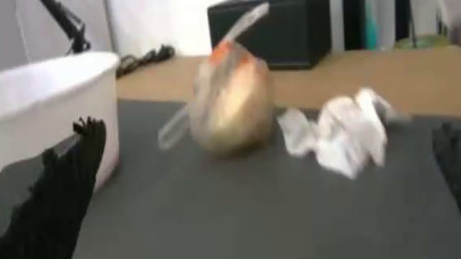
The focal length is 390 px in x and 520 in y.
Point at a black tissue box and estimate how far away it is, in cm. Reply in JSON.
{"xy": [292, 39], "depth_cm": 67.8}
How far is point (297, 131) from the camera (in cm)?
41.1
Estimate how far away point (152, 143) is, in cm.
49.1
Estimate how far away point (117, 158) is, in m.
0.452
